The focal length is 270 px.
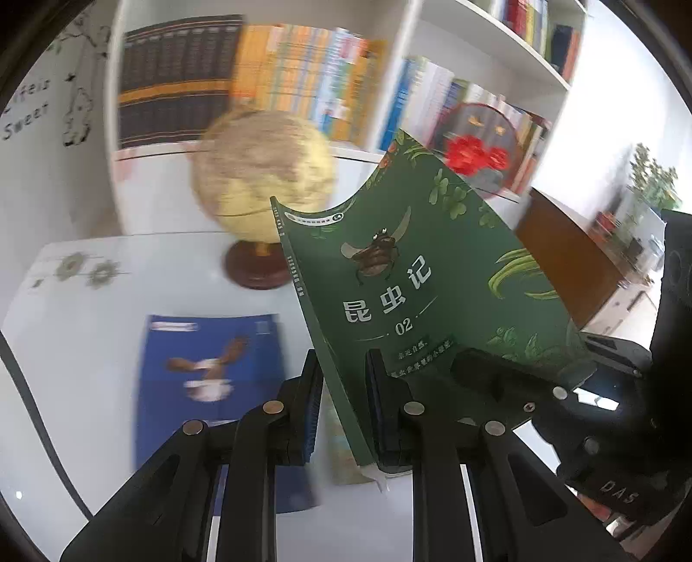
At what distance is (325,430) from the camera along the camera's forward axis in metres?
0.280

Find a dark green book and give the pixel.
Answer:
[411, 281]

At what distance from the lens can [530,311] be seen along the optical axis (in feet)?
0.349

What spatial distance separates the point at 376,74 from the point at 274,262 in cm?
40.0

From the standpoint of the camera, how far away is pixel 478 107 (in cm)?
34.9

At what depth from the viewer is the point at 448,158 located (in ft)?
1.392

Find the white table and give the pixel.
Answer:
[87, 303]

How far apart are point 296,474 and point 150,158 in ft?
1.703

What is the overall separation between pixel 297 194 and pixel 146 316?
289mm

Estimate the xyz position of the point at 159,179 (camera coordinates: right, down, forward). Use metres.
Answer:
(-0.339, -0.200, 0.374)

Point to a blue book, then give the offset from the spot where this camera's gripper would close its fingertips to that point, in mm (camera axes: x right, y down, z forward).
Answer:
(208, 368), offset (-143, 50, 117)

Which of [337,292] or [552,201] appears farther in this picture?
[552,201]

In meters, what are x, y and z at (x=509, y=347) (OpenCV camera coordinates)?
(0.084, 0.030, 0.113)

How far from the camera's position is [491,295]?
123mm

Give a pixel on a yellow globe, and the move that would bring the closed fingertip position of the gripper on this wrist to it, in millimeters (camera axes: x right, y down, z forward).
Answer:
(260,182), offset (-90, -150, 133)

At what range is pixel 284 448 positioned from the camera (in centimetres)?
6.4

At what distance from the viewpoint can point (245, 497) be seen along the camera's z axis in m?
0.043

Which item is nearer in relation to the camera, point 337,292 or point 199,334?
point 337,292

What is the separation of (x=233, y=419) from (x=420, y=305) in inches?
7.92

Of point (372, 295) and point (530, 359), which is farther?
point (372, 295)

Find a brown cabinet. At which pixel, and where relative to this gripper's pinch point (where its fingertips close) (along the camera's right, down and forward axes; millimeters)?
(571, 260), offset (582, -107, 357)

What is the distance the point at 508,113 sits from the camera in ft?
1.503
